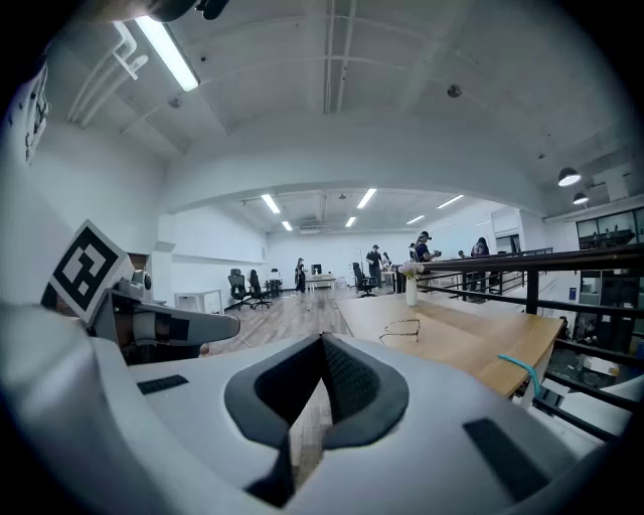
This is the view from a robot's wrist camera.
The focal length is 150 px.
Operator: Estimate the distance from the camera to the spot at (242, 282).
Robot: 3.92 m.
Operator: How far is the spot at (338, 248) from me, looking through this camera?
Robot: 5.31 m.
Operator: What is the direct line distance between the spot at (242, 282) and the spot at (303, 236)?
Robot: 2.54 m.
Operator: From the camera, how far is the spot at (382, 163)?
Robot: 1.81 m.
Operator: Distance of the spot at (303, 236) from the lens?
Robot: 5.33 m.
